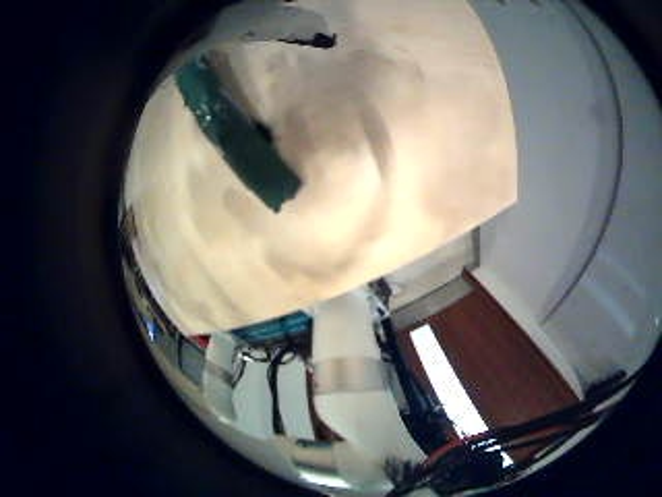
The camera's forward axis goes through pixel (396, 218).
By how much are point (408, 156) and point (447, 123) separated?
5.8 centimetres

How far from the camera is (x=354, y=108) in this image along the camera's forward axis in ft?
0.379

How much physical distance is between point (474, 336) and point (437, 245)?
1394mm

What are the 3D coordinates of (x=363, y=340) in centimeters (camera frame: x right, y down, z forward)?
(-4.4, 16.2, 17.0)

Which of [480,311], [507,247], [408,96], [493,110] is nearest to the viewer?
[408,96]

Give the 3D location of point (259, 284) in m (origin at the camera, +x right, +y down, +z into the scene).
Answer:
(-0.179, 0.086, 0.150)

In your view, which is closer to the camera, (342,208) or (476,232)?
(342,208)

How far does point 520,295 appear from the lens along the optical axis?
916 millimetres

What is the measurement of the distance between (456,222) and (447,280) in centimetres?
152.1

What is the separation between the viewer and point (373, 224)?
6.58 inches

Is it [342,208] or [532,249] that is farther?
[532,249]

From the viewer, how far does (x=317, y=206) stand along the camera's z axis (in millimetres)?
141

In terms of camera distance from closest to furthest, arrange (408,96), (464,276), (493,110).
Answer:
(408,96), (493,110), (464,276)

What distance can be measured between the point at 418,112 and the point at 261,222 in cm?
19.2

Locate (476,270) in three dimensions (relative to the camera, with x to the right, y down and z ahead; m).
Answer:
(0.822, 0.525, 1.431)

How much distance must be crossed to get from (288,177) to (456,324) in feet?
5.222

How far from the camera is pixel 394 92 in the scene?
118mm

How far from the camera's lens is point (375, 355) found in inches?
6.36

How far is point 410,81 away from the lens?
0.116 m

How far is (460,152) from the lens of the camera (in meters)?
0.163

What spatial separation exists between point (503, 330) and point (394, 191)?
1500mm

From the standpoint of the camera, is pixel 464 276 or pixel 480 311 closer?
pixel 480 311

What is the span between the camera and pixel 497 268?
1125 millimetres
